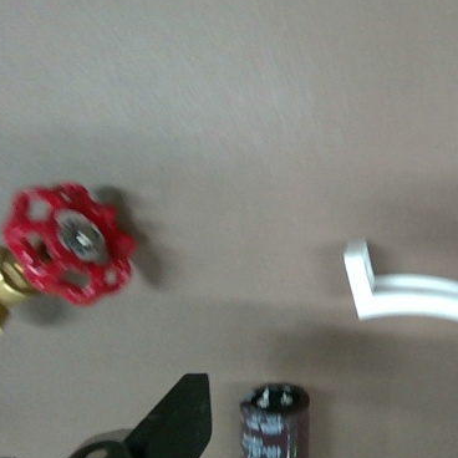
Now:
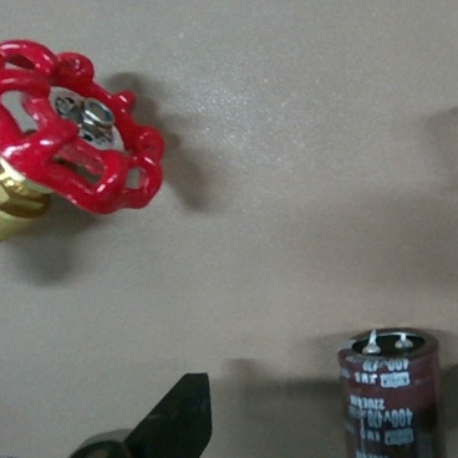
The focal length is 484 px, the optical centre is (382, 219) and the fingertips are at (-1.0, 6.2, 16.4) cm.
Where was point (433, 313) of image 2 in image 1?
[312, 376]
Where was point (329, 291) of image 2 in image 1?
[243, 354]
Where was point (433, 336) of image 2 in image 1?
[308, 395]
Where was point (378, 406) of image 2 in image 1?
[259, 444]
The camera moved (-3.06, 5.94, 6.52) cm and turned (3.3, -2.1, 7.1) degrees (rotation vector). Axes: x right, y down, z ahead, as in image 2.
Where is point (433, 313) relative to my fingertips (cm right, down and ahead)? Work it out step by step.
Same point in image 1: (312, 376)
Lens distortion: small
With the camera's turn undone = (312, 376) rotated by (-3.3, 2.1, -7.1) degrees = (351, 413)
Disparity in y = 413 − 313 = 100 px
Pixels from centre = 413 − 219 = 194 px
Depth = (focal length × move down − pixels from centre × move ahead) / disparity = (484 × 5.94 − 194 × 6.52) / 100 = (2874.96 − 1264.88) / 100 = 1610.08 / 100 = 16.1 cm
Right of the camera = (x − centre x) × depth / focal length = (433 − 382) × 16.1 / 484 = 1.7 cm
Down from the camera = (y − centre y) × depth / focal length = (313 − 219) × 16.1 / 484 = 3.1 cm
From the fingertips = (right, down, depth) − fingertips = (1.7, 3.1, 16.1) − (-1.0, 6.2, 16.4) = (2.7, -3.1, -0.3) cm
Is that point where the fingertips would close? no
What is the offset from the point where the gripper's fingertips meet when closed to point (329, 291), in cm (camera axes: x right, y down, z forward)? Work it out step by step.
Same point in image 1: (243, 354)
Lens distortion: small
With the camera's turn undone = (243, 354) rotated by (-3.3, 2.1, -7.1) degrees = (279, 398)
Disparity in y = 398 − 291 = 107 px
Pixels from centre = 398 − 219 = 179 px
Depth = (focal length × move down − pixels from centre × move ahead) / disparity = (484 × 5.94 − 179 × 6.52) / 107 = (2874.96 − 1167.08) / 107 = 1707.88 / 107 = 16.0 cm
Right of the camera = (x − centre x) × depth / focal length = (329 − 382) × 16.0 / 484 = -1.8 cm
Down from the camera = (y − centre y) × depth / focal length = (291 − 219) × 16.0 / 484 = 2.4 cm
From the fingertips = (right, down, depth) − fingertips = (-1.8, 2.4, 16.0) − (-1.0, 6.2, 16.4) = (-0.8, -3.8, -0.4) cm
Is that point where the fingertips would close? no
